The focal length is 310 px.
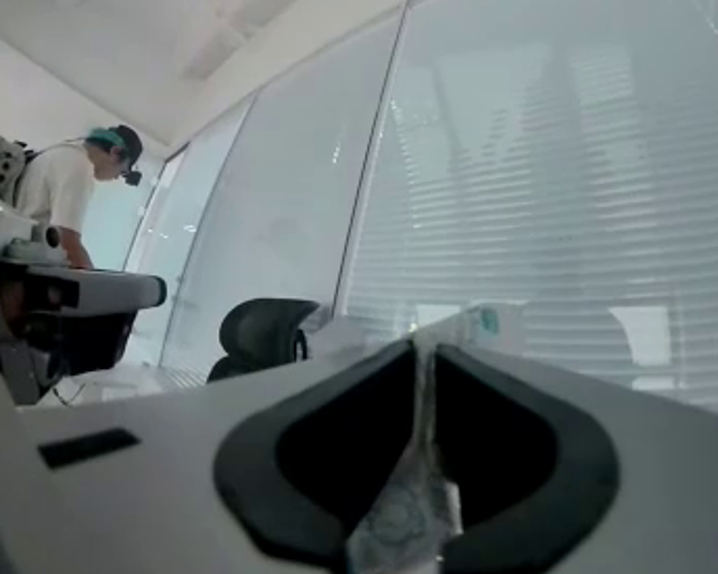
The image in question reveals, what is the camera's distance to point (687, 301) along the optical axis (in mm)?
324

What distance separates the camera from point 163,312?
164.9 centimetres

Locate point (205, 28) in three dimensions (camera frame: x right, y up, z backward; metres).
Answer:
(-1.599, 2.255, -2.266)

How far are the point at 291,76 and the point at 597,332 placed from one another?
1.74 meters

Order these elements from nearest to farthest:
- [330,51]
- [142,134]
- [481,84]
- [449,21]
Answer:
[481,84] → [449,21] → [330,51] → [142,134]

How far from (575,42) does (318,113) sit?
94.2 cm

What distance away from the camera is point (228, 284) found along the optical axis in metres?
1.22

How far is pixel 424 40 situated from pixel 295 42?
1.16 metres

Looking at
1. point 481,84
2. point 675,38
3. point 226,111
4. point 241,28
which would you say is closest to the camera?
point 675,38

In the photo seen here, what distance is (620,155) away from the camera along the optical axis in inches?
15.99

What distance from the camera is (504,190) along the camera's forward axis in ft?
1.86

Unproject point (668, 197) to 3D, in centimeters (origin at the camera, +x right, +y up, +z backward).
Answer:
(50.2, 11.5, -34.7)

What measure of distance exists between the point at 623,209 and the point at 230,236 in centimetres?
133.9

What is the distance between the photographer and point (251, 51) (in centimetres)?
219.3

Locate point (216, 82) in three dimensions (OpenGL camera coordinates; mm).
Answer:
(-1526, 1896, -2660)

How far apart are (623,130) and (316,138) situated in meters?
0.97

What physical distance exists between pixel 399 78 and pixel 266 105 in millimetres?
967

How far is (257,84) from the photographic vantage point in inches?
67.61

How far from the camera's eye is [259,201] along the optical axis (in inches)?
48.14

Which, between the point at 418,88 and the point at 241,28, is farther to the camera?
the point at 241,28

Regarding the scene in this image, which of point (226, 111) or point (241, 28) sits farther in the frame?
point (241, 28)

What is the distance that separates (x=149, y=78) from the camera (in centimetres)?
275.6

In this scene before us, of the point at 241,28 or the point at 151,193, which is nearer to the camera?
the point at 241,28
